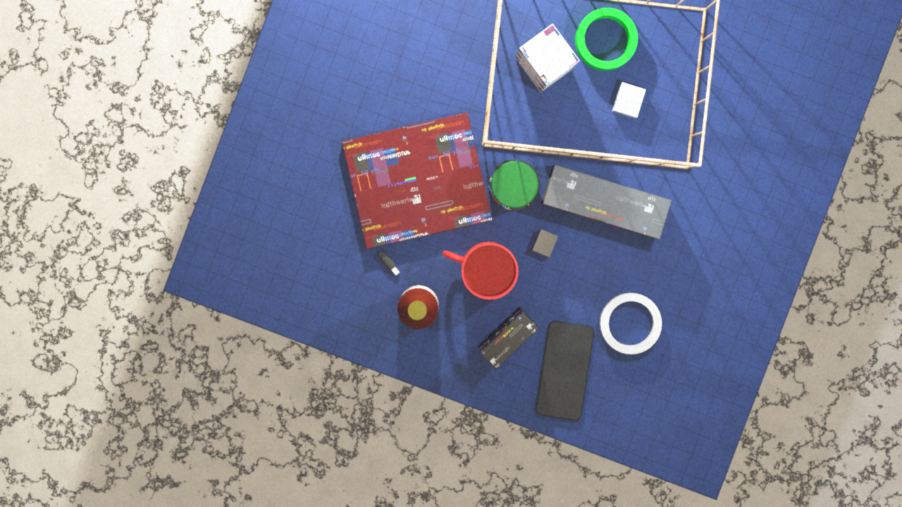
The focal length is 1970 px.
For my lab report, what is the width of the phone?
The phone measures 0.08 m across.
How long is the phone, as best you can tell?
Based on the photo, the length of the phone is estimated at 0.16 m.
